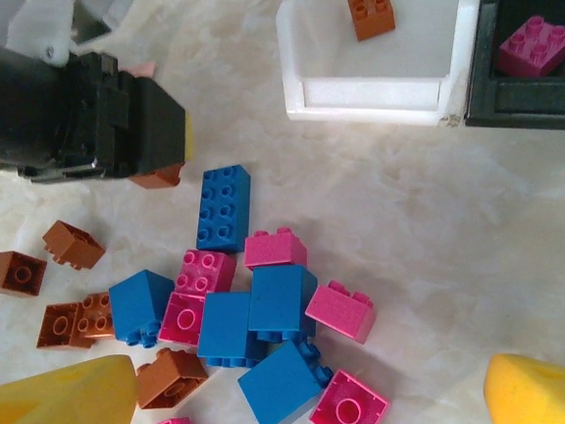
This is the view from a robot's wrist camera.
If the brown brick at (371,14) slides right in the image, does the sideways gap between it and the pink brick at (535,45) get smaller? yes
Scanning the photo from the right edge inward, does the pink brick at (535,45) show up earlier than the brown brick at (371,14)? yes
